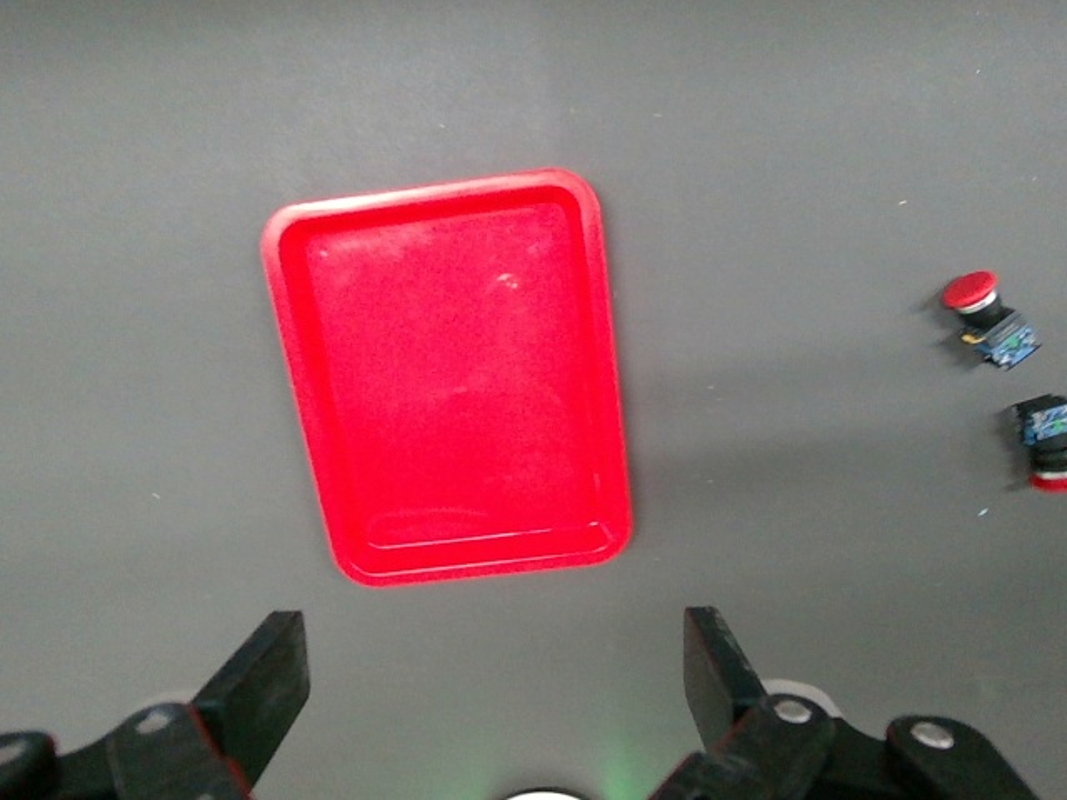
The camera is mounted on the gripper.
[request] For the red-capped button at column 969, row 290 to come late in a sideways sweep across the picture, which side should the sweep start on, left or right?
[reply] left
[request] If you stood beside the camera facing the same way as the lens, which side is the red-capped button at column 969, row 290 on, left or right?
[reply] right
